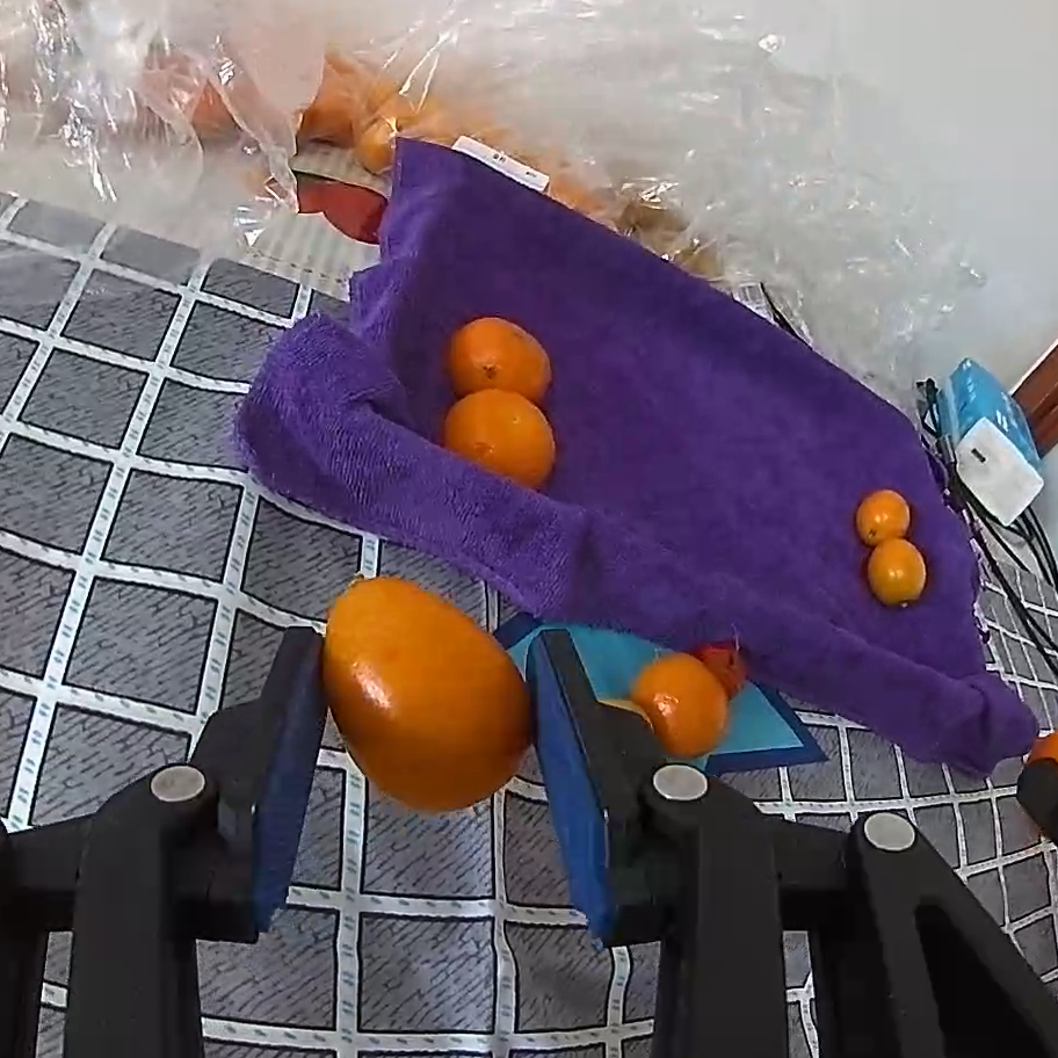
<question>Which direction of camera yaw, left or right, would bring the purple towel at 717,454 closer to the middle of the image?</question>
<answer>Right</answer>
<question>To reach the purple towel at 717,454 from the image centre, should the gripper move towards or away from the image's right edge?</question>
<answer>Towards</answer>
